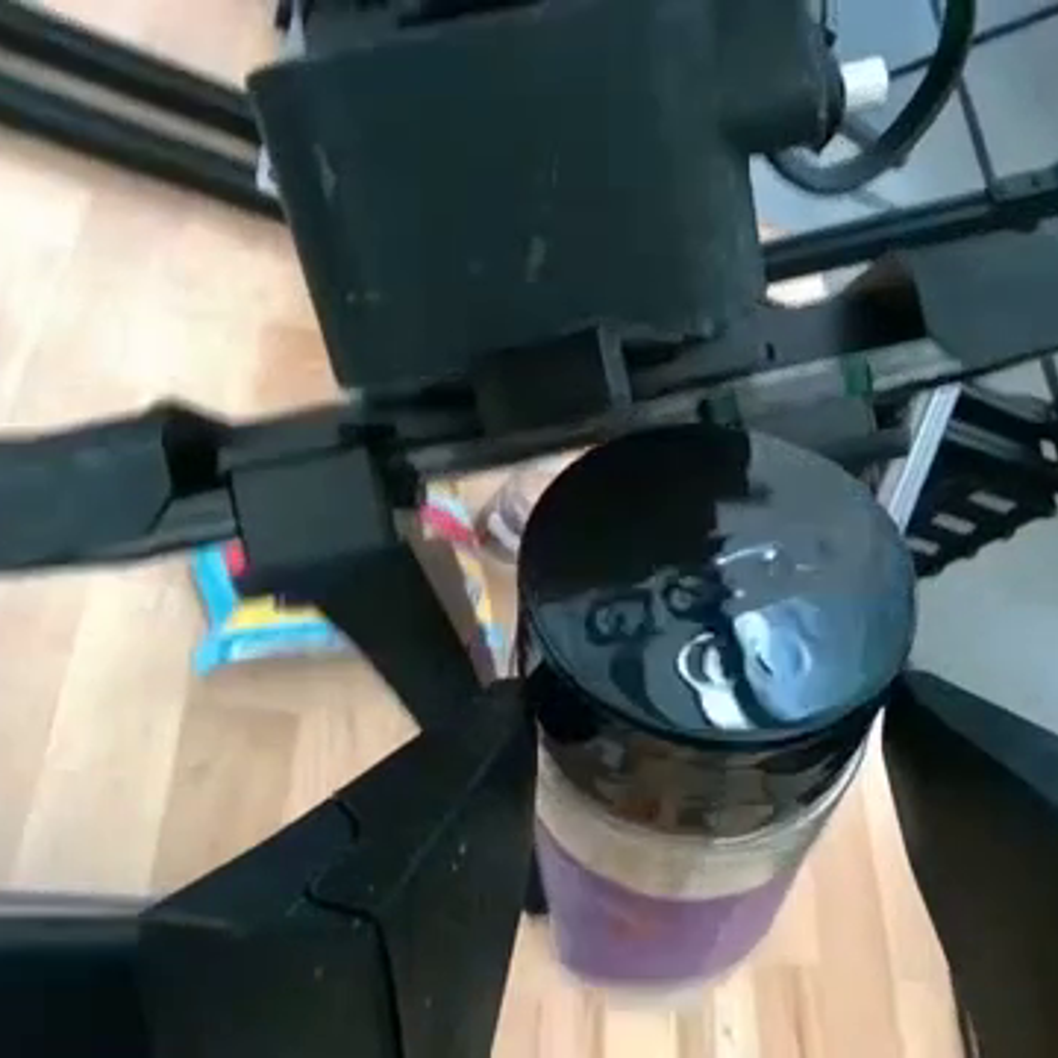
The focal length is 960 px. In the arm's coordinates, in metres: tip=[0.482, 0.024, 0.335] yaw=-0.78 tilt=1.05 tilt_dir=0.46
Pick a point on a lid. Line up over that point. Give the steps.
Lid: pixel (703, 592)
Where the gripper would land: (209, 1043)
Gap right in the picture ≈ -0.008 m (as if seen from straight overhead; perspective puts the point's pixel right of the landing spot)
Gap up in the picture ≈ 0.006 m
Picture right, in the arm's axes = (cos(yaw), sin(yaw)) = (cos(-0.78), sin(-0.78)) = (0.711, -0.703)
Picture up, in the arm's axes = (-sin(yaw), cos(yaw)) = (0.703, 0.711)
Move = gap right · picture right + gap up · picture up = -0.008 · (0.711, -0.703) + 0.006 · (0.703, 0.711) = (-0.001, 0.010) m
Goal = tip + move = (0.482, 0.024) + (-0.001, 0.010) = (0.481, 0.034) m
Distance to move = √((-0.001)² + 0.010²) = 0.010 m
Lined up to begin with (within 0.02 m)? 0.010 < 0.02, so yes
